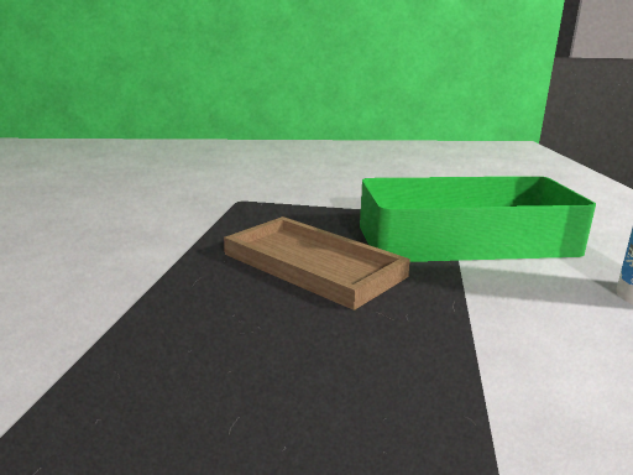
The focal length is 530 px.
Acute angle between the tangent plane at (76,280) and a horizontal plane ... 0 degrees
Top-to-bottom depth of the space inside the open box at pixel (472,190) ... 0.049 m
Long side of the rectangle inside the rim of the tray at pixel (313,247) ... 0.139 m
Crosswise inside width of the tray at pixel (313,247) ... 0.064 m
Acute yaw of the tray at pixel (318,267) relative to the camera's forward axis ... 49 degrees
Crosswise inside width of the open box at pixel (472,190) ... 0.096 m
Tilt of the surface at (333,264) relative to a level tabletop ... 0 degrees
